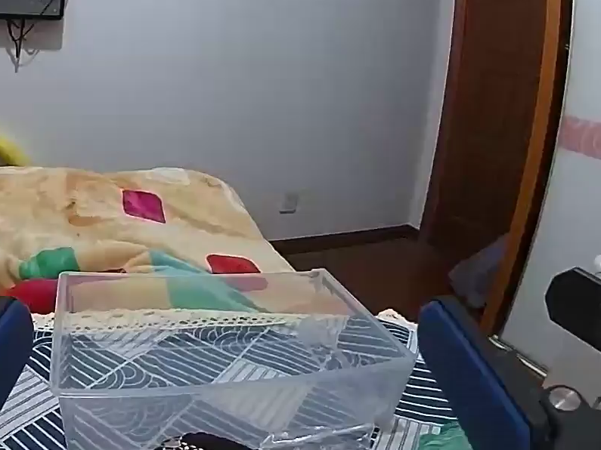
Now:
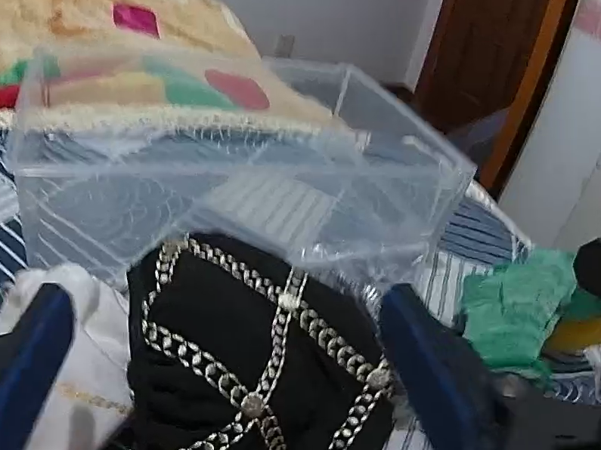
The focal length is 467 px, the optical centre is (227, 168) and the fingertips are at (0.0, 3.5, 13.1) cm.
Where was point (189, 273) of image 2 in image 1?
out of view
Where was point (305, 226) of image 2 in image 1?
[282, 413]
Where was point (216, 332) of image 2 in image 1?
out of view
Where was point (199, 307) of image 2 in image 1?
out of view
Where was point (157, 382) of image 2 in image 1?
out of view
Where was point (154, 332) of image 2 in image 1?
out of view
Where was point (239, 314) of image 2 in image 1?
out of view
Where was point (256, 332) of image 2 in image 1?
out of view
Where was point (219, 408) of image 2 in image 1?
out of view
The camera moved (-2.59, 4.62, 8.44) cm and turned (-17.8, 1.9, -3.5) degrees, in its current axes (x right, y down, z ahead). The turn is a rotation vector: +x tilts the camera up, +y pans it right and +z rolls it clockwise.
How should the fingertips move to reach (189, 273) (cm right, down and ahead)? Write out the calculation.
Same point in image 1: out of view, so can't triangulate
Estimated depth ≈ 15.7 cm
Right of the camera = (x - centre x) * depth / focal length = (189 - 227) * 15.7 / 467 = -1.3 cm
Down from the camera = (y - centre y) * depth / focal length = (273 - 168) * 15.7 / 467 = 3.5 cm
Offset = (right, down, depth) - fingertips = (-1.3, 3.5, 15.7) - (0.0, 3.5, 13.1) = (-1.3, 0.0, 2.6) cm
Between the fingers? no
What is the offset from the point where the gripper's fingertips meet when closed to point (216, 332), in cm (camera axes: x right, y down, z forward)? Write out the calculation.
Same point in image 1: out of view, so can't triangulate
Estimated depth ≈ 14.0 cm
Right of the camera ≈ -0.3 cm
Down from the camera ≈ 5.1 cm
Offset = (right, down, depth) - fingertips = (-0.3, 5.1, 14.0) - (0.0, 3.5, 13.1) = (-0.3, 1.6, 0.9) cm
Between the fingers? no
